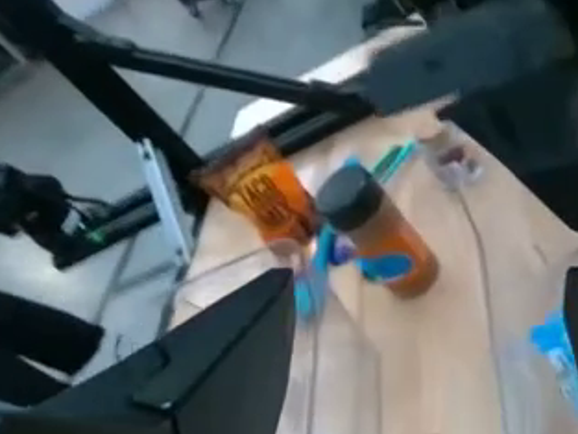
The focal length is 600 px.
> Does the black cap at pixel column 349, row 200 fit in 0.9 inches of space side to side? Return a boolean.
False
